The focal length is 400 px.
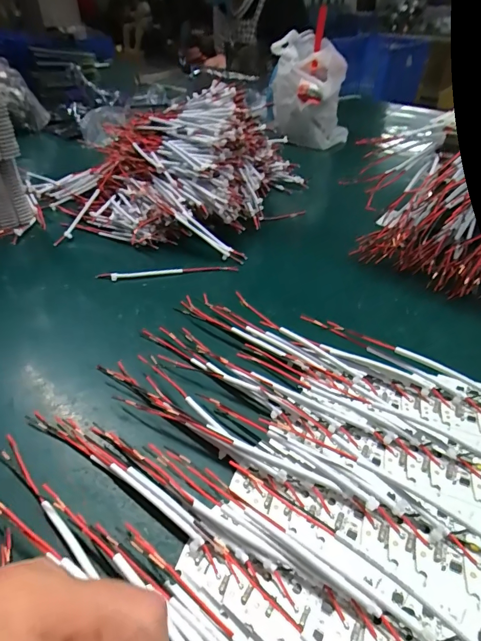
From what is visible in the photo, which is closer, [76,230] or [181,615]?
[181,615]

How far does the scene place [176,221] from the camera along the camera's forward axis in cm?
47.1

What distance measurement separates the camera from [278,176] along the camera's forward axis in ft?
2.110

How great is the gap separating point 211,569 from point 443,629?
10.9 centimetres

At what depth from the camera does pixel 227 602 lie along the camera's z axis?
19.3 cm

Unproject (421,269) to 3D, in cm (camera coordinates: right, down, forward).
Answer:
(19.6, -5.6, 42.9)

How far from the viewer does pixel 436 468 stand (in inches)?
9.16

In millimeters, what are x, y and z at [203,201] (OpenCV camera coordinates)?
(-45, -143, 474)

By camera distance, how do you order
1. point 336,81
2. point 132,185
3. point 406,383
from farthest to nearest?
point 336,81 → point 132,185 → point 406,383

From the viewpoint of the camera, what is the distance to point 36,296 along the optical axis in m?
0.394

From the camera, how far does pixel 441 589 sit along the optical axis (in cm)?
18.3

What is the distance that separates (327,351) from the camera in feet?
1.029

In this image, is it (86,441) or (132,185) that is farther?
(132,185)

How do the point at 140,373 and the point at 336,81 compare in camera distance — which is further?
the point at 336,81

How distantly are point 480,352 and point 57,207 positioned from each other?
53.9 centimetres

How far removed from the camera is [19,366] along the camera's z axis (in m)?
0.325

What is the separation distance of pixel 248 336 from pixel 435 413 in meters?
0.151

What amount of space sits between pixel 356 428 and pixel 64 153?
0.875 m

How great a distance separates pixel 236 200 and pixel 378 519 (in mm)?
369

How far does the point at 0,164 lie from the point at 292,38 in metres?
0.601

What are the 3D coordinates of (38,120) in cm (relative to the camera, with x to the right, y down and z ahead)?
(-43.3, -43.0, 84.8)

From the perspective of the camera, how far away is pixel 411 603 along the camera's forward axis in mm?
180

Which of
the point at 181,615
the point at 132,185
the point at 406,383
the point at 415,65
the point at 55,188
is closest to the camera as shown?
the point at 181,615
